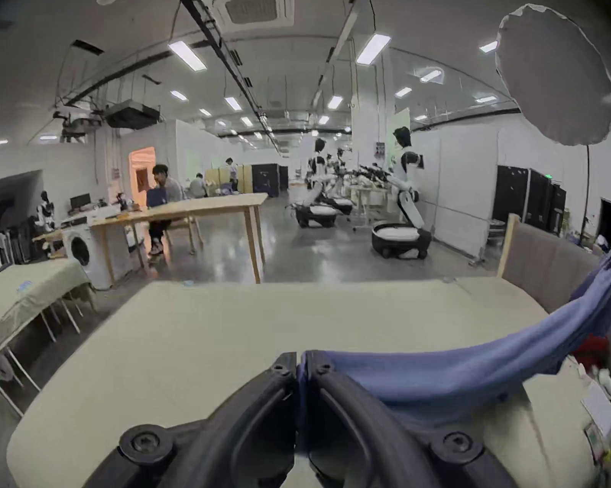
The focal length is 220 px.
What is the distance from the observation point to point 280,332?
651 millimetres

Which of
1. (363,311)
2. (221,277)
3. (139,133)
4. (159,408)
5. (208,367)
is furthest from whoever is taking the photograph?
(139,133)

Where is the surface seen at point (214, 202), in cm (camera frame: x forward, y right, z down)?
(177.2, -78.4, -37.6)

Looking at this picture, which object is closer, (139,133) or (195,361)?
(195,361)

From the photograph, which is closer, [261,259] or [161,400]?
[161,400]

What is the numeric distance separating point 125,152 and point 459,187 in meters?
8.670

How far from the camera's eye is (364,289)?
0.919 m

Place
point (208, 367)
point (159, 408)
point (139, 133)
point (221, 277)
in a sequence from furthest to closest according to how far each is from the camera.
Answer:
point (139, 133) → point (221, 277) → point (208, 367) → point (159, 408)

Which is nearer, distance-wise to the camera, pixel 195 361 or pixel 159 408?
pixel 159 408

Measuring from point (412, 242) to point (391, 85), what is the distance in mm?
4986

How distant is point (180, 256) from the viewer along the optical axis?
2636mm

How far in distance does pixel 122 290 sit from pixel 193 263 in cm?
93.4

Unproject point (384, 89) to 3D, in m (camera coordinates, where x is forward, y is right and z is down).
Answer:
(4.638, 2.117, -4.171)

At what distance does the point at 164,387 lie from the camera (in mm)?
396

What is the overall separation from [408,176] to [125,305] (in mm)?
2565

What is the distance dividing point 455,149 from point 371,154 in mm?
3069

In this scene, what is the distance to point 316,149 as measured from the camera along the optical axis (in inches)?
137.28

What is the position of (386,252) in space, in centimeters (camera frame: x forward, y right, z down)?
(237.8, 92.6, 9.1)

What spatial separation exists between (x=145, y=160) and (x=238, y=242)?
5.378 meters

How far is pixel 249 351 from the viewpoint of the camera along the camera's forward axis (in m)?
0.564

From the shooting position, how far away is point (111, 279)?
1.680 meters

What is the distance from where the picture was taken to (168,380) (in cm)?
42.1

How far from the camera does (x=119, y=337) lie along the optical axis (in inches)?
21.27
